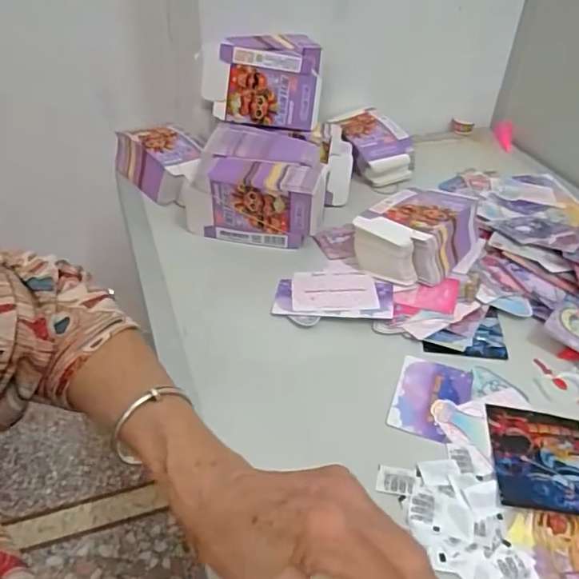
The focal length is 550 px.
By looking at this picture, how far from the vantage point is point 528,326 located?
563 mm

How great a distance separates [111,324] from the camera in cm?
35.5

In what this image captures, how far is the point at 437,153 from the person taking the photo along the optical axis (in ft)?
3.004

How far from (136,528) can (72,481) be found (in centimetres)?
17.0

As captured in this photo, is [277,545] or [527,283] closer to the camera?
[277,545]

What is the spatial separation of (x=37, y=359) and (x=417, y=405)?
30.8cm

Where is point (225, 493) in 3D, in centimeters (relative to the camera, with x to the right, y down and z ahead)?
(-3.2, 10.0, 27.2)

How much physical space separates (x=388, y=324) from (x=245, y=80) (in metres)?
0.336

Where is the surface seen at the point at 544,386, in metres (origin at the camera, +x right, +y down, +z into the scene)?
(0.232, 0.088, 0.505)

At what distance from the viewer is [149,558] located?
99.2 cm

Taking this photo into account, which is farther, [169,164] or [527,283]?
[169,164]

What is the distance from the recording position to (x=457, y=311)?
0.566 meters

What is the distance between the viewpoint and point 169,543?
1.016 meters

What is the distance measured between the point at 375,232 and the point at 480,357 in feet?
0.548

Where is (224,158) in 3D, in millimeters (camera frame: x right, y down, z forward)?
(-75, -150, 638)

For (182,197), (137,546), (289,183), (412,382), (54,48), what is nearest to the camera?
(412,382)

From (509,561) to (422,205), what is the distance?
380 mm

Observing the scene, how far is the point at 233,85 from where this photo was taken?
0.657 meters

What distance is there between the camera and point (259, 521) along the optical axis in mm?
253

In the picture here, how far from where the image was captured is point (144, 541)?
1.014 m

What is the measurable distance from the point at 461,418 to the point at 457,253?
226 mm

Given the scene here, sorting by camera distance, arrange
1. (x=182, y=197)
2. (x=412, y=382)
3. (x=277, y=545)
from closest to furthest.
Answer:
(x=277, y=545)
(x=412, y=382)
(x=182, y=197)

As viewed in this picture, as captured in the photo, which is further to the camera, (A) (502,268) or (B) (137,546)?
(B) (137,546)
